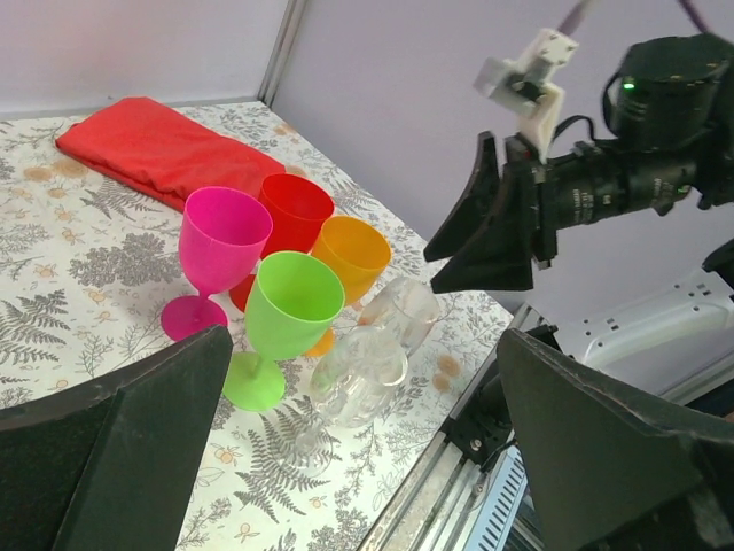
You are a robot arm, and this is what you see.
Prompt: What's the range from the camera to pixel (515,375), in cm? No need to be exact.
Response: ~13cm

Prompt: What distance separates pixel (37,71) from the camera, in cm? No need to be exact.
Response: ~63cm

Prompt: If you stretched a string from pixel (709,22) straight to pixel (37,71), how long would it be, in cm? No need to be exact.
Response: ~95cm

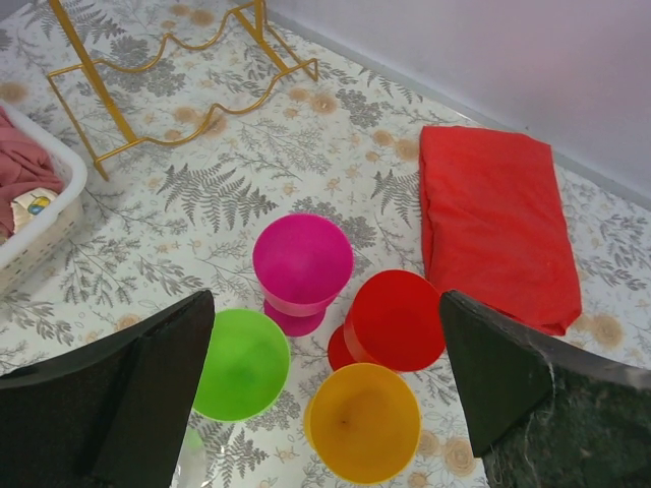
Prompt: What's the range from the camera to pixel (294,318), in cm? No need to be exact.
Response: ~48cm

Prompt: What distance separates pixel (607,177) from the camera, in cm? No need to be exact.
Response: ~63cm

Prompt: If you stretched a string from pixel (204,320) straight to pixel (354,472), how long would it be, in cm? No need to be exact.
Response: ~21cm

